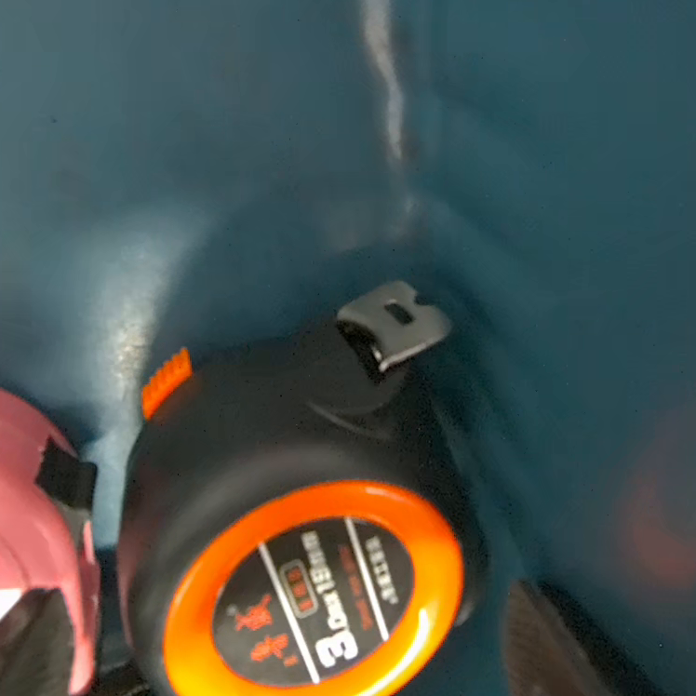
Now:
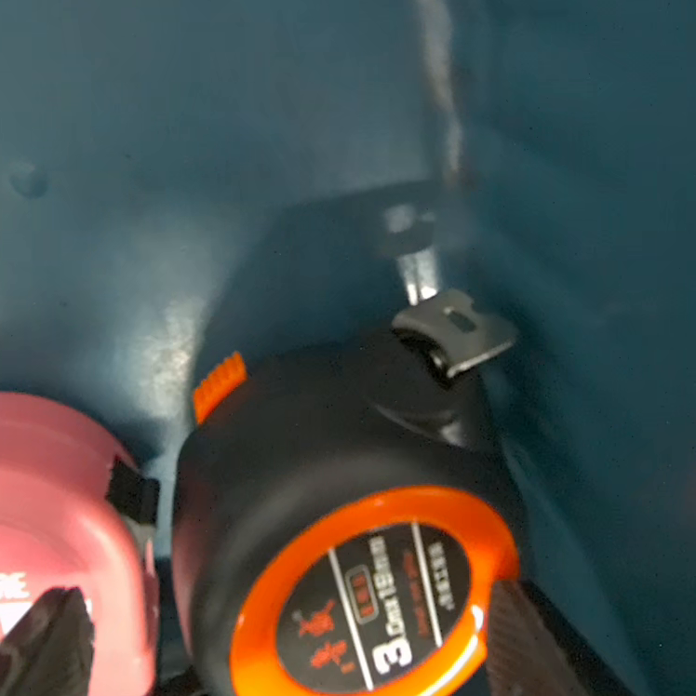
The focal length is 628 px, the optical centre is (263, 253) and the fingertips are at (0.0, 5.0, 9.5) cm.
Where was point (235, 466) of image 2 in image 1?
[175, 459]
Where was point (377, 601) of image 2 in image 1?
[315, 595]
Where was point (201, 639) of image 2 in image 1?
[140, 632]
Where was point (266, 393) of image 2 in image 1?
[208, 389]
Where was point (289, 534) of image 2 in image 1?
[222, 527]
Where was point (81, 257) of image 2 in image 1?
[9, 230]
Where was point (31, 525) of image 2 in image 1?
out of view
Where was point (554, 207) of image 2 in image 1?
[492, 174]
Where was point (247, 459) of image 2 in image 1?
[186, 452]
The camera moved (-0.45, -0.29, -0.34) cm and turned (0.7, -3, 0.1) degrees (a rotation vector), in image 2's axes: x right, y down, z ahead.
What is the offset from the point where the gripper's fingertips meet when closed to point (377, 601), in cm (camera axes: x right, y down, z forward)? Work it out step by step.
In image 1: (315, 595)
Lens distortion: small
Without the rotation = (315, 595) rotated by (-0.7, 3, -0.1) degrees = (349, 607)
Shift in x = 349 − 377 = -28 px
Pixels from centre = 349 − 263 = 86 px
Depth = (focal length × move right − pixels from centre × move ahead) ÷ shift = (628 × (-0.45) − 86 × (-0.34)) ÷ (-28) = (-282.6 − (-29.24)) ÷ (-28) = -253.36 ÷ (-28) = 9.0 cm
Right of the camera ≈ 1.6 cm
Down from the camera ≈ 4.7 cm
Offset = (right, down, depth) − fingertips = (1.6, 4.7, 9.0) − (0.0, 5.0, 9.5) = (1.6, -0.3, -0.5) cm
Between the fingers? yes
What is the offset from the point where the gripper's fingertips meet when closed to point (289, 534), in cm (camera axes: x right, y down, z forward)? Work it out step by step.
In image 1: (222, 527)
Lens distortion: small
Without the rotation = (222, 527) rotated by (-0.7, 3, -0.1) degrees = (255, 536)
Shift in x = 255 − 289 = -34 px
Pixels from centre = 255 − 263 = -8 px
Depth = (focal length × move right − pixels from centre × move ahead) ÷ shift = (628 × (-0.45) − (-8) × (-0.34)) ÷ (-34) = (-282.6 − 2.72) ÷ (-34) = -285.32 ÷ (-34) = 8.4 cm
Right of the camera ≈ 0.3 cm
Down from the camera ≈ 3.5 cm
Offset = (right, down, depth) − fingertips = (0.3, 3.5, 8.4) − (0.0, 5.0, 9.5) = (0.3, -1.5, -1.1) cm
Between the fingers? no
